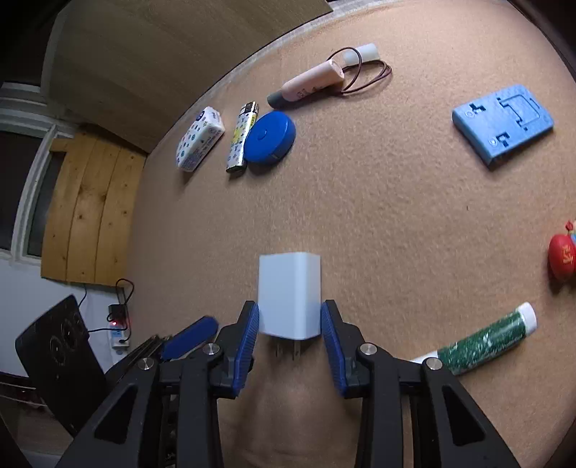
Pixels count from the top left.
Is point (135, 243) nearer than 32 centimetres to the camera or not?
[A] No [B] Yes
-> [A]
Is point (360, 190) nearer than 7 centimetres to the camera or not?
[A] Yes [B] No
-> [B]
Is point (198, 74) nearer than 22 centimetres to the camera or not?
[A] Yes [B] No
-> [B]
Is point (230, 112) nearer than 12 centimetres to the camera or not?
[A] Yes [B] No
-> [B]
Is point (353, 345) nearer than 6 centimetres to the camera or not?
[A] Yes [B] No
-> [B]
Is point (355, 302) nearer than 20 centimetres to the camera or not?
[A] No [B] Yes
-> [B]
